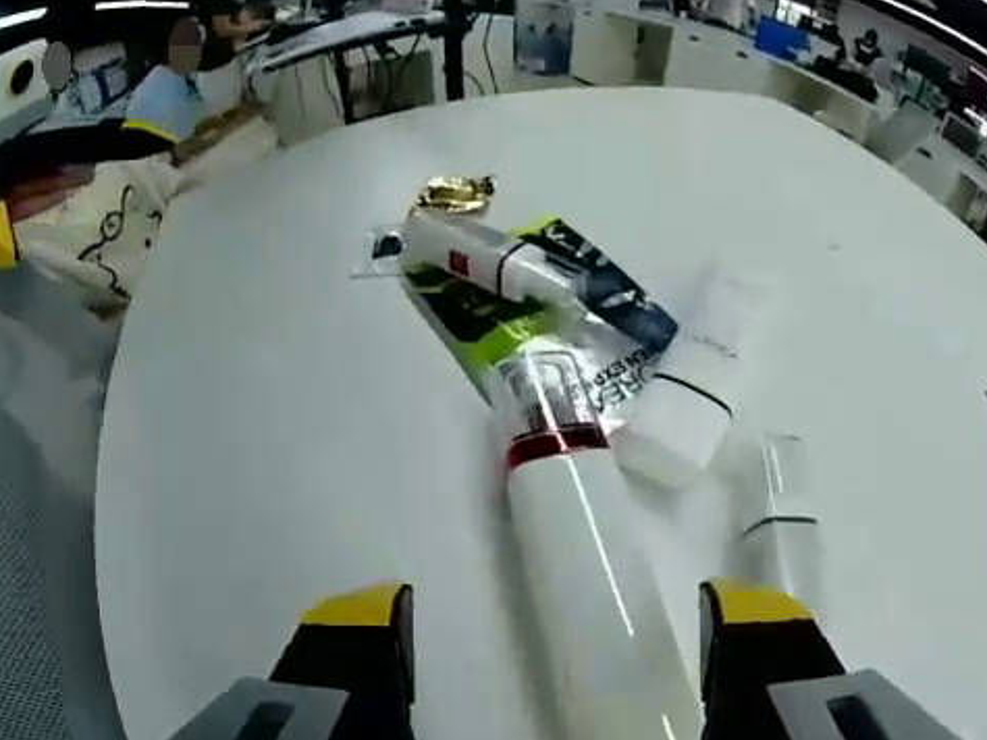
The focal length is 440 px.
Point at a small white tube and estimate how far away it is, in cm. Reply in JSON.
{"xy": [678, 425], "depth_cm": 17.1}
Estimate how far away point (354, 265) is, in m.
0.269
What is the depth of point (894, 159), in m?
1.162
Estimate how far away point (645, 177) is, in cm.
37.3
